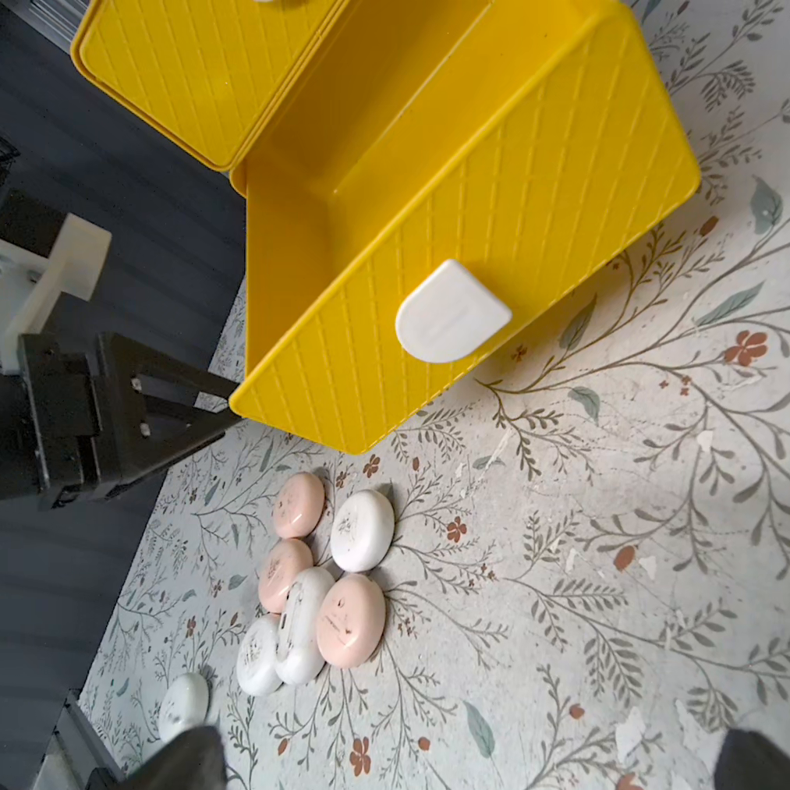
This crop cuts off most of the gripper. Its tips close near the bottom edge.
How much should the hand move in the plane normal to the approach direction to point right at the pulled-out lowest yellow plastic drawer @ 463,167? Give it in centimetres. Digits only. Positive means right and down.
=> [-0.5, -9.0]
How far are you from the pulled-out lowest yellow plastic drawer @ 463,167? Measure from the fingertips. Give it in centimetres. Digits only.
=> 14.5
